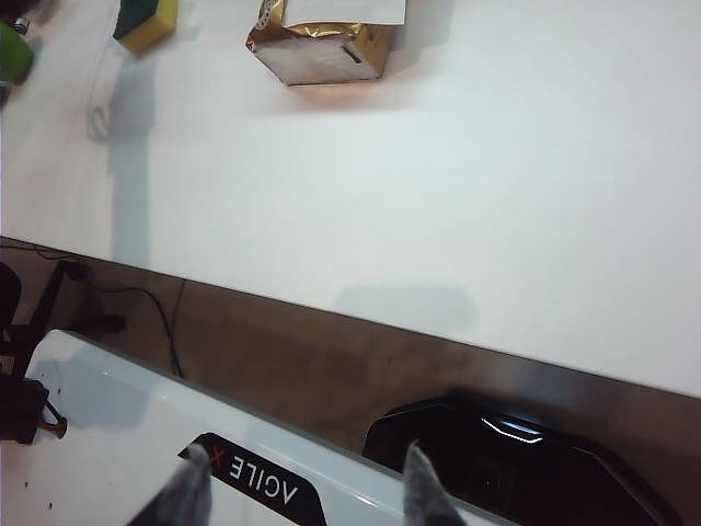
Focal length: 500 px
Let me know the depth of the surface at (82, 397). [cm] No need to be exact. 48 centimeters
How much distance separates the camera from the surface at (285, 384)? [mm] 1335 millimeters
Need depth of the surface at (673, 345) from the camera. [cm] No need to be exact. 24 centimeters
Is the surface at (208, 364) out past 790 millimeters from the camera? yep
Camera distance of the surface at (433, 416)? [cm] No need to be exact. 99 centimeters
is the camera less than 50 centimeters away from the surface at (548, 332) yep
